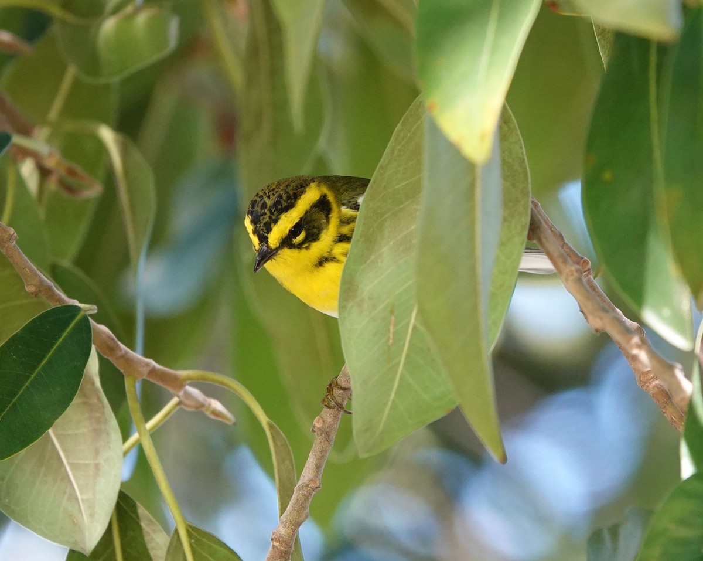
From one end to the other, the green leaf at [390, 302] is roughly 5 inches.
In this photo, of the branch at [614, 321] and the green leaf at [390, 302], the more distant one is the green leaf.
The camera sees the dark shadowed leaf at [633, 191] at a depth of 16 inches.
